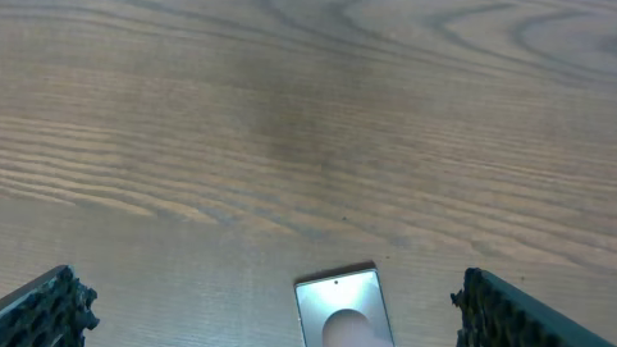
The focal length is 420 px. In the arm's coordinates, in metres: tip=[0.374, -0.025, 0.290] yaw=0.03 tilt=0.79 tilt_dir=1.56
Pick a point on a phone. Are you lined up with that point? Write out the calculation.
Phone: pixel (341, 305)
Going straight down, the gripper lands at: (268, 289)
Offset right in the picture ~ 0.064 m
Offset up in the picture ~ -0.012 m
Picture right, in the arm's axes = (cos(yaw), sin(yaw)) = (cos(0.03), sin(0.03)) = (1.000, 0.030)
Picture up, in the arm's axes = (-sin(yaw), cos(yaw)) = (-0.030, 1.000)
Move = offset right * picture right + offset up * picture up = 0.064 * (1.000, 0.030) + (-0.012) * (-0.030, 1.000) = (0.064, -0.010) m
Target = tip + move = (0.374, -0.025) + (0.064, -0.010) = (0.438, -0.035) m
Length of the move = sqrt(0.064**2 + (-0.010)**2) = 0.065 m
Lined up (within 0.02 m)? 0.065 >= 0.02, so no
